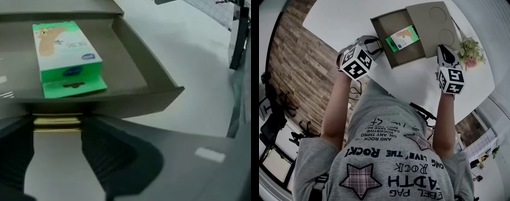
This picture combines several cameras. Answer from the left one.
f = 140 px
Q1. how about pixel (162, 77), is it farther than 80 mm from the camera
Yes or no?
A1. Yes.

Q2. How far off is pixel (25, 131) from whoever took this picture? (in millimeters) Roughly is fine. Tell me briefly.
A2. Its depth is about 76 mm.

Q3. Assess if pixel (21, 57) is at a larger distance from the camera than pixel (85, 12). Yes or no?
A3. No.

Q4. How far away does pixel (111, 69) sit from the point where this was shot? (in millimeters) Roughly is fine. Tell me briefly.
A4. I'd say 159 mm.

